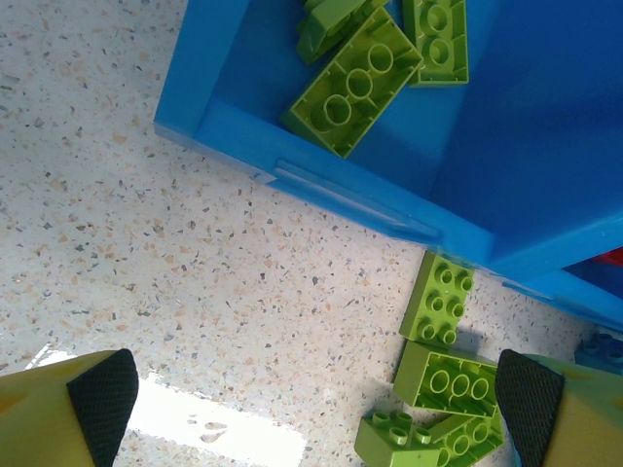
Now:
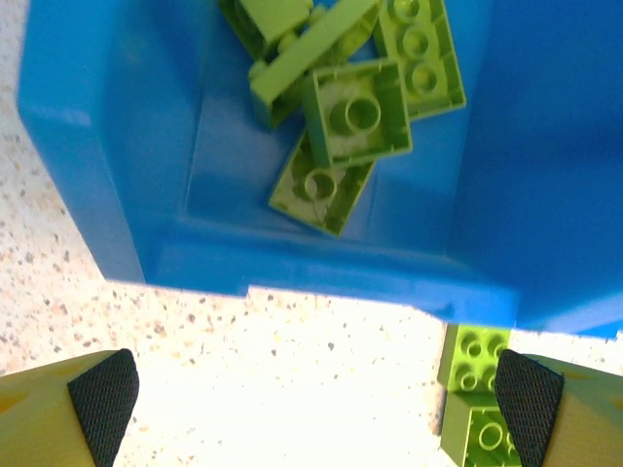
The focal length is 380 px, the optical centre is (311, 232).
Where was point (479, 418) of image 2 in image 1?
[433, 365]
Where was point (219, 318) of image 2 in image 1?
[218, 231]
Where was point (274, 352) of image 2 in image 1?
[262, 275]
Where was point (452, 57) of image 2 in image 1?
[463, 40]
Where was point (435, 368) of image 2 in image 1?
[399, 320]
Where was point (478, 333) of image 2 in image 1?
[441, 292]
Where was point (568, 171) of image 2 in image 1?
[553, 141]
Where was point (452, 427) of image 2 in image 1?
[406, 373]
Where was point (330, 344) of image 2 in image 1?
[314, 279]
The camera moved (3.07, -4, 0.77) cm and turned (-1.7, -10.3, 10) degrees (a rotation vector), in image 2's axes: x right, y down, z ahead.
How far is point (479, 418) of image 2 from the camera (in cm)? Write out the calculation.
Same point in image 1: (433, 365)
Lens distortion: small
Corrected for the turn = (433, 365) rotated by (1.7, 10.3, -10) degrees = (535, 332)
Shift in y = 332 - 418 = -86 px
Pixels from centre = 332 - 232 = 100 px
Depth = (focal length * move down - pixels from centre * move ahead) / shift = (380 * (-4) - 100 * 0.77) / (-86) = (-1520 - 77) / (-86) = -1597 / (-86) = 18.6 cm
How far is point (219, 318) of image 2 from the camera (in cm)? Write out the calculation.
Same point in image 1: (218, 231)
Lens distortion: small
Corrected for the turn = (218, 231) rotated by (1.7, 10.3, -10) degrees = (288, 230)
Shift in y = 230 - 318 = -88 px
Pixels from centre = 230 - 232 = -2 px
Depth = (focal length * move down - pixels from centre * move ahead) / shift = (380 * (-4) - (-2) * 0.77) / (-88) = (-1520 - (-1.54)) / (-88) = -1518.46 / (-88) = 17.3 cm
